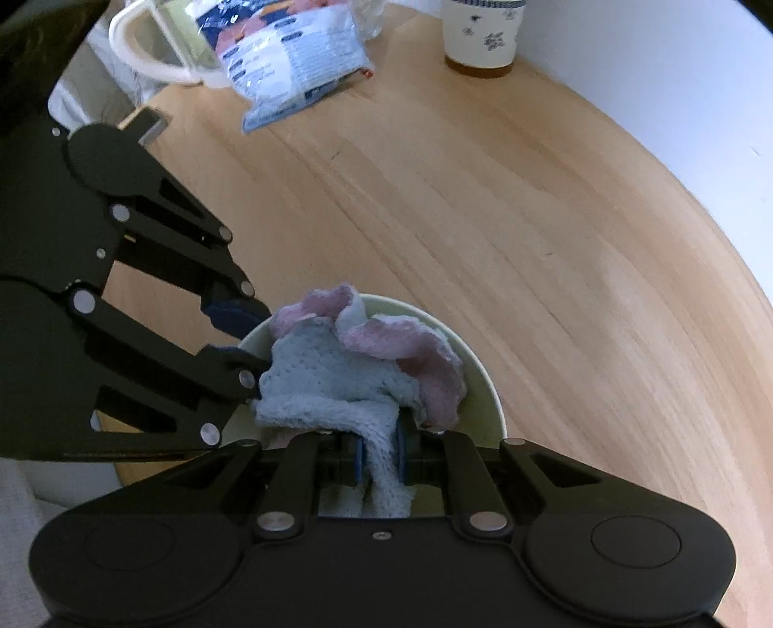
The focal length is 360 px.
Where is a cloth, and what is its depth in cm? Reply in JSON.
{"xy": [318, 382], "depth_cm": 12.2}
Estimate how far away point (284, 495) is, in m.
0.065
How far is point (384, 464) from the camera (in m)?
0.111
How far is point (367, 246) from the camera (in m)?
0.222
